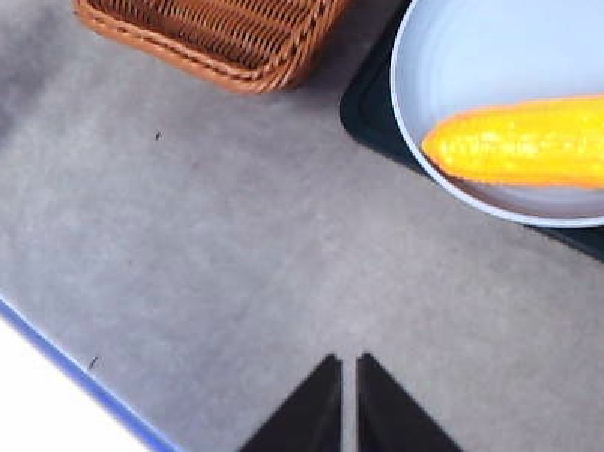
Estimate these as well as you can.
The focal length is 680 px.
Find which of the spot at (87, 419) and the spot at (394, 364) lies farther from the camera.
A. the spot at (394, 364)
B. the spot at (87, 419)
B
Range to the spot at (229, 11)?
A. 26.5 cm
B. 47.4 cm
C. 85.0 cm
B
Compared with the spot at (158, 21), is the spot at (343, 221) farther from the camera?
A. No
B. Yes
A
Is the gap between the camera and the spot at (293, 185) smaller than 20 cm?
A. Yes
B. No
B
